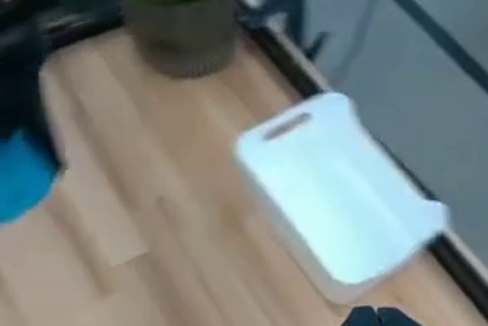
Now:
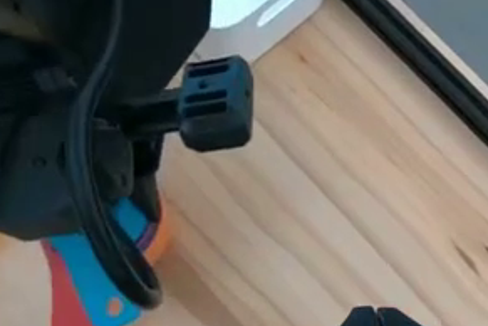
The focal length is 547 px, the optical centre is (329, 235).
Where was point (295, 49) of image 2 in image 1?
[394, 292]
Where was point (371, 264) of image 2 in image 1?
out of view
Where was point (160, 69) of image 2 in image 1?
moved
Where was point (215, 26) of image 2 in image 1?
[346, 280]
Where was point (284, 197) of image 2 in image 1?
out of view
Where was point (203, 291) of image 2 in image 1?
out of view
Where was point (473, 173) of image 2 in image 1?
out of view
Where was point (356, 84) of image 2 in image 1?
out of view
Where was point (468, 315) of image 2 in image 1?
out of view
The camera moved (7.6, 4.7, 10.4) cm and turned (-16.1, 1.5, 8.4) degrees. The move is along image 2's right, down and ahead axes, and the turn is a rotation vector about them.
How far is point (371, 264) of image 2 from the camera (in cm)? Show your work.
Match in image 1: out of view, so can't triangulate
Depth by eye ≈ 43.4 cm
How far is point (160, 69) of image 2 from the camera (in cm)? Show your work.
Match in image 1: it moved, so can't triangulate
Depth by eye ≈ 20.8 cm
